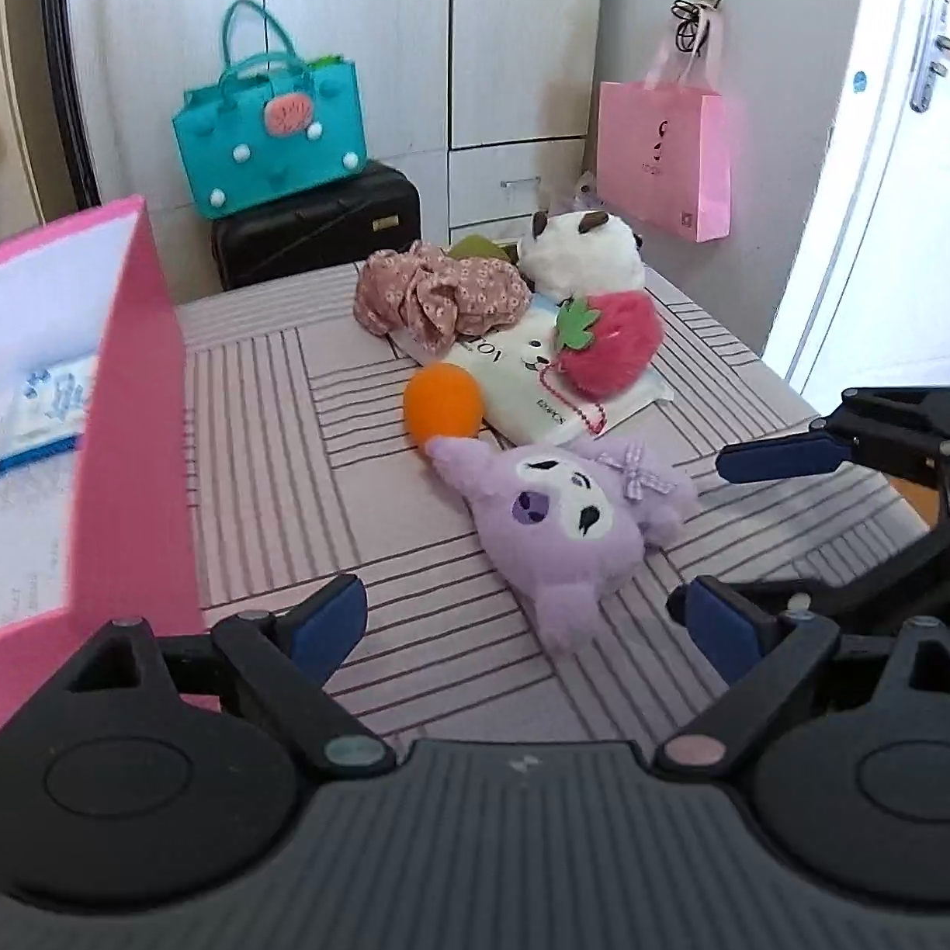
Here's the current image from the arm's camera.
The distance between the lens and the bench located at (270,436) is 29 cm.
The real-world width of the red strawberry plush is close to 5 cm.
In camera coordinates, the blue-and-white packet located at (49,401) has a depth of 27 cm.
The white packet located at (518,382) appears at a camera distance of 30 cm.
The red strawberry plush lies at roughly 28 cm from the camera.
